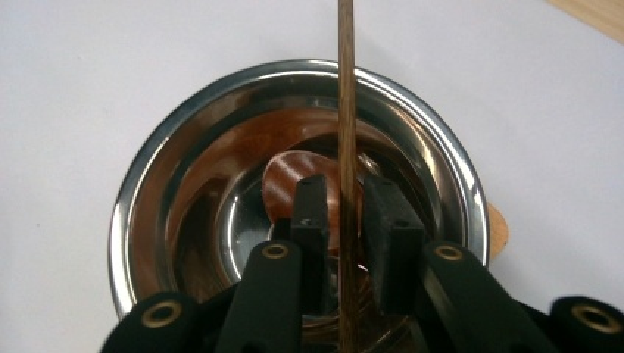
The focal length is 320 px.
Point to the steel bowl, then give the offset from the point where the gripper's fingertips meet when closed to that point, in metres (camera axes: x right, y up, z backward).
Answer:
(147,191), offset (-0.074, 0.000, -0.015)

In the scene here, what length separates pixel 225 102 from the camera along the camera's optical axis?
0.461ft

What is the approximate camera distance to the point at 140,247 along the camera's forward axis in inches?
4.75

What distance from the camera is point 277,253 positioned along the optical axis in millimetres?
71

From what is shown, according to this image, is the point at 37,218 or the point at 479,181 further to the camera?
the point at 37,218

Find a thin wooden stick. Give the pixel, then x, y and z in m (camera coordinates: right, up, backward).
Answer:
(346, 88), at (0.012, 0.031, -0.114)

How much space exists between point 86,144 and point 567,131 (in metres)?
0.278

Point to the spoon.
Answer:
(295, 183)

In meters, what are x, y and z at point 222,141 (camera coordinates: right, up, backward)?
(-0.041, 0.016, -0.148)

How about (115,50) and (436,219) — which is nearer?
(436,219)

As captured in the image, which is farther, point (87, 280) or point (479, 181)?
point (87, 280)

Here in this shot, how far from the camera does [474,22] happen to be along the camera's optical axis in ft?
0.685

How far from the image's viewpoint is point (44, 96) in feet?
0.671

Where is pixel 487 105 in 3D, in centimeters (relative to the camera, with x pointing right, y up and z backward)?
(10.3, 4.2, -18.6)

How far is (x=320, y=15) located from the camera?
0.714 ft

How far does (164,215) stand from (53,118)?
130 mm

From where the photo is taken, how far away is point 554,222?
160mm

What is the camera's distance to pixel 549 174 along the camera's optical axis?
169 millimetres

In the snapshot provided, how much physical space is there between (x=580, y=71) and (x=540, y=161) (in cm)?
6.9

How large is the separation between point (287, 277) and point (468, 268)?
0.036 meters
